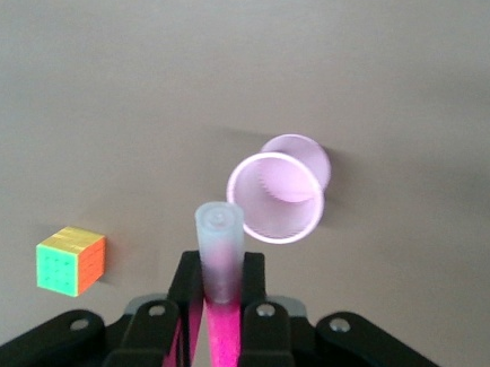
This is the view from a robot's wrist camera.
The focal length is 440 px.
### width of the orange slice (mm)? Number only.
Can't see any orange slice.

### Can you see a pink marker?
Yep.

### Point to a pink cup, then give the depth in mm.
[277, 192], 501 mm

